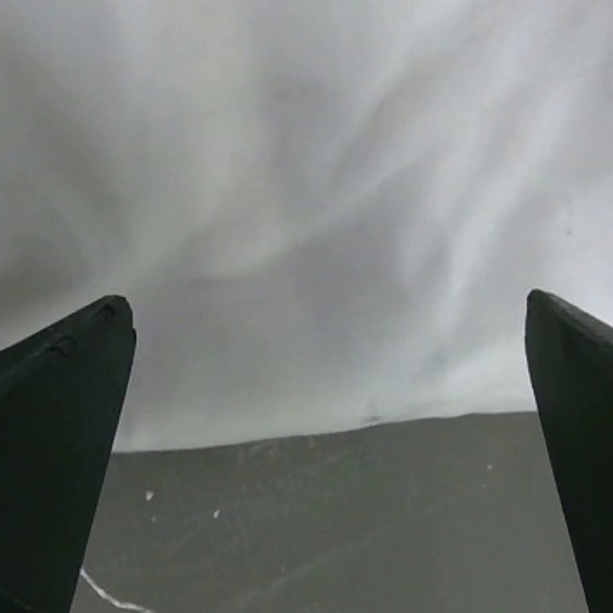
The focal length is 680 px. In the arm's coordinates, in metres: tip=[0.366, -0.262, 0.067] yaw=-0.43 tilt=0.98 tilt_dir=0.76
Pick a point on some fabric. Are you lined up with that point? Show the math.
Fabric: pixel (318, 83)
Spot straight below the gripper: (291, 303)
Offset right in the image ≈ 0.005 m
Offset up in the image ≈ 0.053 m
Image right, in the arm's axes = (cos(yaw), sin(yaw)) = (cos(-0.43), sin(-0.43)) = (0.909, -0.417)
Image up, in the arm's axes = (-sin(yaw), cos(yaw)) = (0.417, 0.909)
Move = offset right × image right + offset up × image up = 0.005 × (0.909, -0.417) + 0.053 × (0.417, 0.909) = (0.027, 0.046) m
New position = tip + move = (0.366, -0.262) + (0.027, 0.046) = (0.393, -0.216) m
Length of the move = √(0.027² + 0.046²) = 0.053 m
Lined up (within 0.02 m)? 0.053 ≥ 0.02, so no
